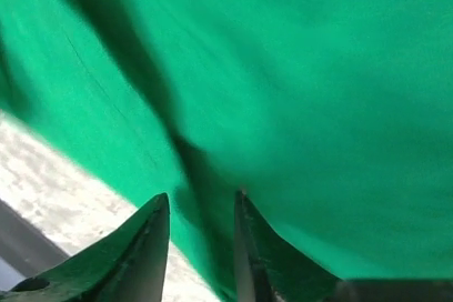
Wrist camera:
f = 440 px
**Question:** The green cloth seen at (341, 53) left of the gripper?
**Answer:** no

